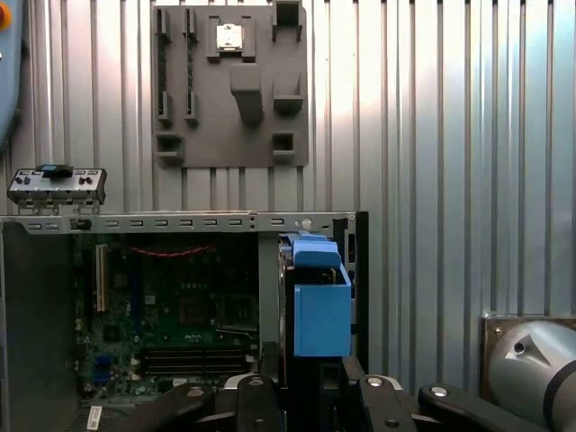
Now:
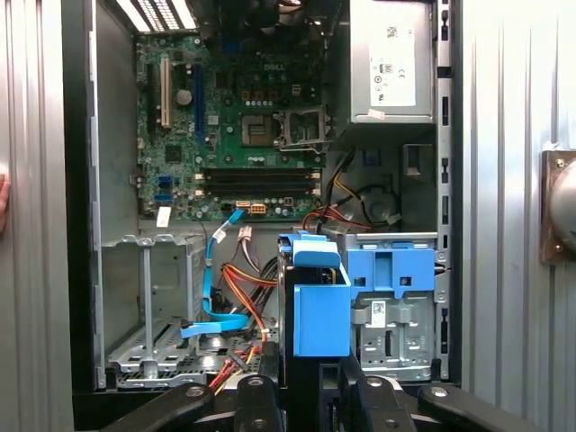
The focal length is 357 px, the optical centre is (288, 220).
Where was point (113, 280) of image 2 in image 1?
out of view
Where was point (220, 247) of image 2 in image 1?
hidden
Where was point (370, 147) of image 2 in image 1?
hidden
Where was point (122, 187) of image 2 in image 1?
[56, 382]
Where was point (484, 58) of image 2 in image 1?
[423, 227]
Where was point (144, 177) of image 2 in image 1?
[82, 358]
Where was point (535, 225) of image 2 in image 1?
[474, 389]
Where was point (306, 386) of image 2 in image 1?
moved
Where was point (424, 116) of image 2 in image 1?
hidden
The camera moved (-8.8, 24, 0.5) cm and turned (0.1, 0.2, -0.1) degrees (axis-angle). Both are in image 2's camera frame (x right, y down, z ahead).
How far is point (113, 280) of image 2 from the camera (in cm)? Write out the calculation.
Same point in image 1: out of view, so can't triangulate
Depth ≈ 39.9 cm
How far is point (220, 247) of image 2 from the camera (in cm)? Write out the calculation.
Same point in image 1: hidden, so can't triangulate
Depth ≈ 48.2 cm
